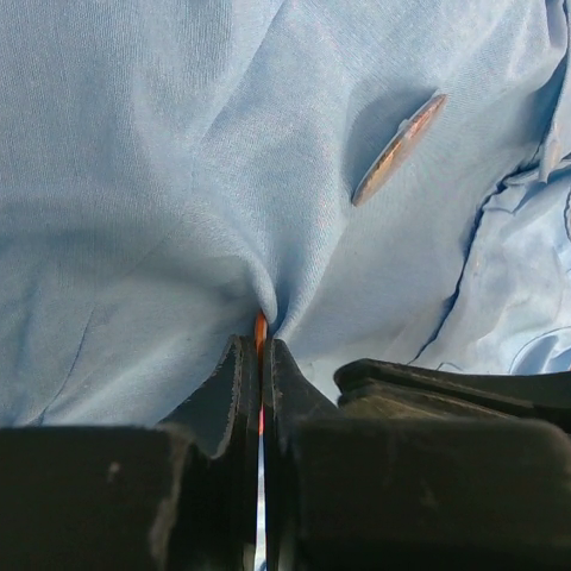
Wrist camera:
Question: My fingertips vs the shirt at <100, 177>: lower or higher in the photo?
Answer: Lower

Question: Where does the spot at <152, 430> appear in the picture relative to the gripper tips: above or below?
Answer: Below

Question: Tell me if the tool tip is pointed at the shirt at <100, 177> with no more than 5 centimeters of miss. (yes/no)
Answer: No

